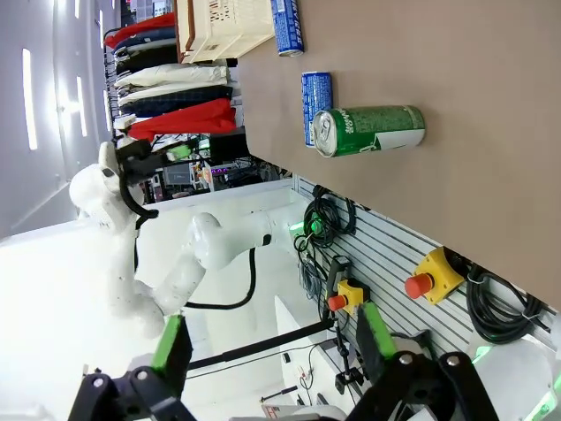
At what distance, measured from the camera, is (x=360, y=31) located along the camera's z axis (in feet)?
1.359

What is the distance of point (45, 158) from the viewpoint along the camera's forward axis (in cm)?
294.9

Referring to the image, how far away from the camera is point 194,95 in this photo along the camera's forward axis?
6.231ft

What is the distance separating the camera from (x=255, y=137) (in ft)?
3.257

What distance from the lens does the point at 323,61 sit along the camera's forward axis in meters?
0.532

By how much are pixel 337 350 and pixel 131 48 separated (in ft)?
6.627

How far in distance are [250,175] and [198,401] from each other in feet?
9.007

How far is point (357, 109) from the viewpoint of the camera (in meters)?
0.330

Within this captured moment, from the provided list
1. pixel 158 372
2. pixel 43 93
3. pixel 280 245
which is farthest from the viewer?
pixel 43 93

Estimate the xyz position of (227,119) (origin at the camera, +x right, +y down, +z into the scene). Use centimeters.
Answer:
(-33.9, -58.1, 196.2)

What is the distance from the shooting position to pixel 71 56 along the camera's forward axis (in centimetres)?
405.0

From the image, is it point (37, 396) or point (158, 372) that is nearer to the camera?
point (158, 372)

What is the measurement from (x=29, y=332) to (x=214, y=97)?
2.114 metres

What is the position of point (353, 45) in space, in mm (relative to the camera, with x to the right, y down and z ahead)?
(113, -256, 438)

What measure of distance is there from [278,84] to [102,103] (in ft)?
22.313

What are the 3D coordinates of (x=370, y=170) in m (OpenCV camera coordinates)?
(0.141, -0.063, 0.482)

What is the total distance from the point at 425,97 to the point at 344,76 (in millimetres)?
184

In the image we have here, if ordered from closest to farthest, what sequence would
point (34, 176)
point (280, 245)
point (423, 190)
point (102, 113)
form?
point (423, 190), point (280, 245), point (34, 176), point (102, 113)

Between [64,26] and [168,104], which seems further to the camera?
[64,26]

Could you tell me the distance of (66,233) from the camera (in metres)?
1.651

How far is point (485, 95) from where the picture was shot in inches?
10.18

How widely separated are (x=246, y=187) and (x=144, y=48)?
4.101ft

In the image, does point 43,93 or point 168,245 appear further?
point 43,93
